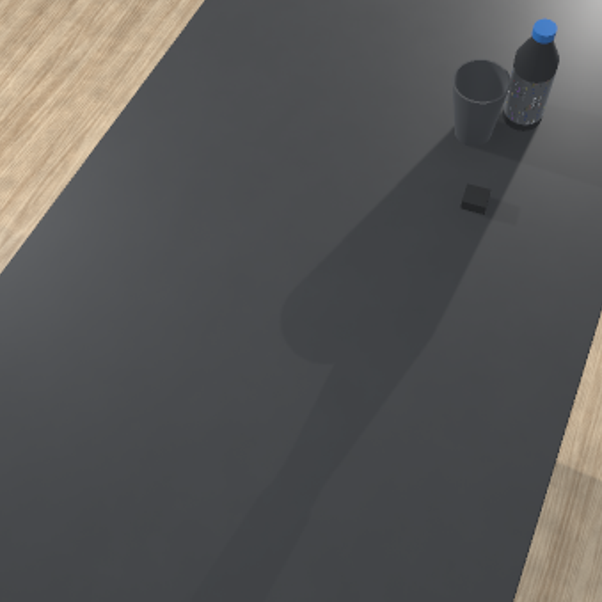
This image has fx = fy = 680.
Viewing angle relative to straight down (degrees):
24
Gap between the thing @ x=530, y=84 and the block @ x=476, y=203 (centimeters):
12.7
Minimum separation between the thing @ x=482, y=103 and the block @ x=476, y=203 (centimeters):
7.6
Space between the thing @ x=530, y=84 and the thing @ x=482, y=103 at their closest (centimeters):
1.3
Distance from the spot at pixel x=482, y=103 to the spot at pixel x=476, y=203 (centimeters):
13.6
